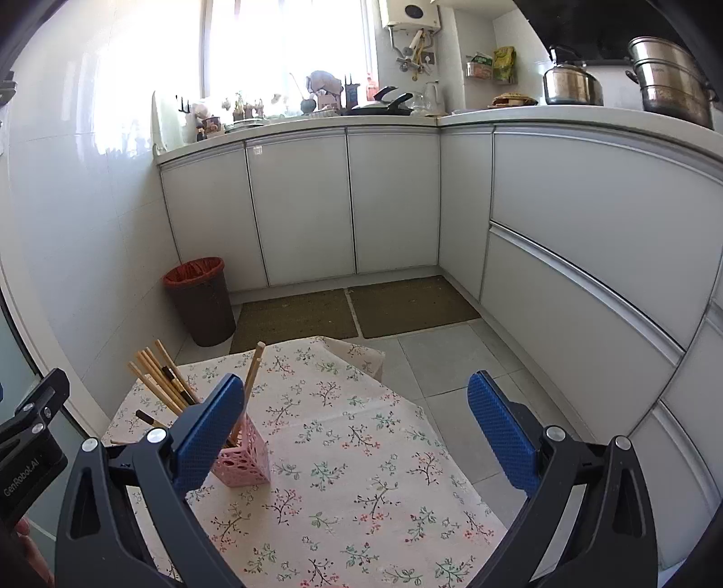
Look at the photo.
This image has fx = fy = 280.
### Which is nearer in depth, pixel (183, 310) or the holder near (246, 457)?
I'd say the holder near (246, 457).

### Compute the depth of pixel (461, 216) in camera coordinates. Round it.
It's about 101 cm away.

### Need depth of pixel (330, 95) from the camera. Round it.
About 122 cm.

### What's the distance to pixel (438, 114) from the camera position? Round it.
Estimated at 119 cm.

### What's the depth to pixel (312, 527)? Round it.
It's about 26 cm away.

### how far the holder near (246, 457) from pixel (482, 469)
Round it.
Looks like 54 cm.

